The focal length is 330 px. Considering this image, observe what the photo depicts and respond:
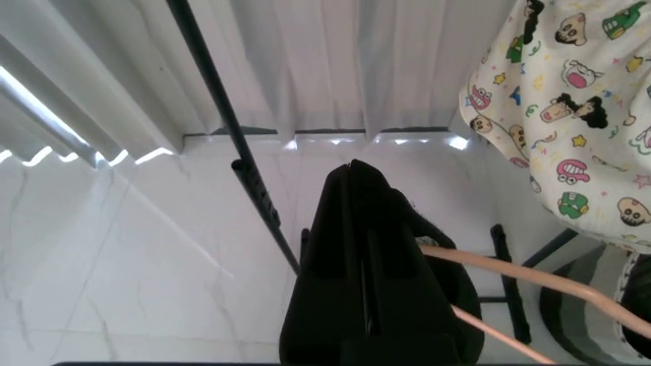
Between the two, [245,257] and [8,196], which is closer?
[245,257]

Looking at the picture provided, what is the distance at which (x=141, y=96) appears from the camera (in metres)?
1.338

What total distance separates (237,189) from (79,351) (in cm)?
80.3

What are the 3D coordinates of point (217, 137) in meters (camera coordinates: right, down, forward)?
(-0.514, -0.224, 1.588)

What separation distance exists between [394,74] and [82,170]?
150.6 cm

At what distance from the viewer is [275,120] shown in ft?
4.734

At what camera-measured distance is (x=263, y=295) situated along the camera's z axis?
1198mm

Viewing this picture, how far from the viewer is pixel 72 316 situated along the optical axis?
3.985ft

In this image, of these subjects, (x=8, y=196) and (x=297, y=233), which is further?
(x=8, y=196)

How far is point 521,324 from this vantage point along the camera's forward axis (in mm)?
1050

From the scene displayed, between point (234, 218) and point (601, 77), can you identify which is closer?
point (601, 77)

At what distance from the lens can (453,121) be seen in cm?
143.5

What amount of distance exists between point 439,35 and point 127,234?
1.459 meters

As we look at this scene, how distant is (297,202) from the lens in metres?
1.395

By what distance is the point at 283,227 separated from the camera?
4.409 feet

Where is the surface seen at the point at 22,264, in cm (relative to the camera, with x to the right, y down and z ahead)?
(-124.5, 33.5, 134.3)

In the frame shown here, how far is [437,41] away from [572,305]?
0.925 meters

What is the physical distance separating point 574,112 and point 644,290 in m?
0.843

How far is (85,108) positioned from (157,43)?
0.421m

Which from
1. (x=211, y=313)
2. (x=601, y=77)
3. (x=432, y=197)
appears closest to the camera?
(x=601, y=77)

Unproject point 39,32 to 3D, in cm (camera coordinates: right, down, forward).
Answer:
(-94.7, -50.7, 108.1)

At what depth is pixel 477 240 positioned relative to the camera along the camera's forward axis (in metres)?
1.238

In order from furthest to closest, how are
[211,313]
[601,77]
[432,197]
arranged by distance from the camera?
[432,197] > [211,313] > [601,77]
